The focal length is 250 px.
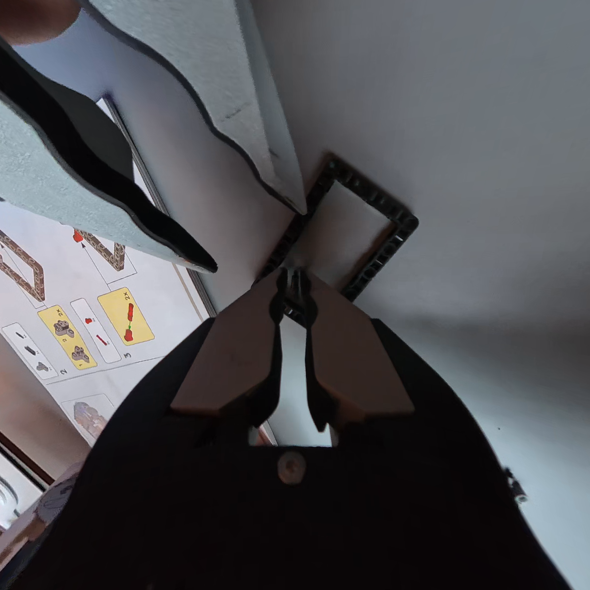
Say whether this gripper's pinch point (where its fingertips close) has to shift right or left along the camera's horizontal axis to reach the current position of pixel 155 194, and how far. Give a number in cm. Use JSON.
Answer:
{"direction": "left", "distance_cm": 8.4}

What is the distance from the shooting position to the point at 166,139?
0.454 feet

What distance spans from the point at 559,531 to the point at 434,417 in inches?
10.19

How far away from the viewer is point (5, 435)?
10.96 inches

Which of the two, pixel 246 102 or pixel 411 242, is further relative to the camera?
pixel 411 242

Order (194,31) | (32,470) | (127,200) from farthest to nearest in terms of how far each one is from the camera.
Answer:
1. (32,470)
2. (127,200)
3. (194,31)

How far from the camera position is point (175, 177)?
0.476ft

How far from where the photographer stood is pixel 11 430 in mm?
272

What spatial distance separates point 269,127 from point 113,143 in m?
0.07

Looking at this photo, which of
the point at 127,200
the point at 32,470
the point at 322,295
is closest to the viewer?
the point at 127,200

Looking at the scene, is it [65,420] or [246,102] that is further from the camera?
[65,420]

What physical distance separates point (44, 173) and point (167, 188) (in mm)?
90

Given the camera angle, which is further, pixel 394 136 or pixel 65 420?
pixel 65 420

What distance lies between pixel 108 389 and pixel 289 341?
0.17 m

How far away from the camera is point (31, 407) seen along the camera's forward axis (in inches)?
9.88

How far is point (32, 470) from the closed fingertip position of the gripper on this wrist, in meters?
0.41

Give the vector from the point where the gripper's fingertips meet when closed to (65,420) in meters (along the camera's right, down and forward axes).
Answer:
(-0.229, 0.140, 0.096)

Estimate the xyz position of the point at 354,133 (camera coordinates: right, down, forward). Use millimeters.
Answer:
(30, -80, 123)

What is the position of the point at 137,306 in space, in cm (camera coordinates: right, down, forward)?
(-11.3, 0.9, 17.8)

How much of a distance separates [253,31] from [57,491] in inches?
13.83

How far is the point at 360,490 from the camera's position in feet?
0.15

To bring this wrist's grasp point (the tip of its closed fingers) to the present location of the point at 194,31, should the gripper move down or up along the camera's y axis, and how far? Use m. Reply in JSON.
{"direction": "up", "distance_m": 0.041}

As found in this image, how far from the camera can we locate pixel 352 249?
0.14m

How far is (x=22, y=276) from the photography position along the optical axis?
18.6 centimetres

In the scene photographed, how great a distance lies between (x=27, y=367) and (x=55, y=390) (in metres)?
0.04

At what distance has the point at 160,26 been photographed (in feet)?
0.17

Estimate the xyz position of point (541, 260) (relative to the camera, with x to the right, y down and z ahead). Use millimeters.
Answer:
(128, -18, 129)
